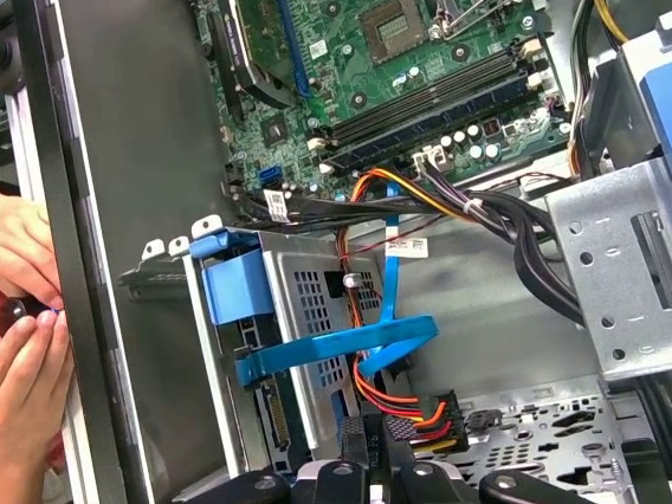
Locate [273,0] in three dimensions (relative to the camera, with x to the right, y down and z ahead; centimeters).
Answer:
(-4.7, -19.0, 35.5)

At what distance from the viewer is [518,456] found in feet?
0.703

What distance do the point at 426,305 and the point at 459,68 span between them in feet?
0.531

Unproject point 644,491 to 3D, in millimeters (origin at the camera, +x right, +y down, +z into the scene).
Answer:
(88, 68, 129)

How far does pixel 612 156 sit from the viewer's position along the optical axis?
0.213 m

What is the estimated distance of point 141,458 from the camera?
214 mm

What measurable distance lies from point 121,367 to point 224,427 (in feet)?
0.188

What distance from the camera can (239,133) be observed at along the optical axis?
383 millimetres

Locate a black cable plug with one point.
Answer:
(445,419)

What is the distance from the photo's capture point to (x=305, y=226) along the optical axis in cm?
28.5

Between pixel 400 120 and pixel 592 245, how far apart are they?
0.655ft

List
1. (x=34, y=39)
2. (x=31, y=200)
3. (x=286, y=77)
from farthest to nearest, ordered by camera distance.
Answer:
(x=31, y=200), (x=286, y=77), (x=34, y=39)

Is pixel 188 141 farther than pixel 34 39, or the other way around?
pixel 188 141

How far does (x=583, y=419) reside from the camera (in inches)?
9.37

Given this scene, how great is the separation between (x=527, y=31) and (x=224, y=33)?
0.780 feet

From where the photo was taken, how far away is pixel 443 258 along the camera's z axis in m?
0.327

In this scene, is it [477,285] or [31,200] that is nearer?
[477,285]

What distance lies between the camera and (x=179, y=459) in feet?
0.801
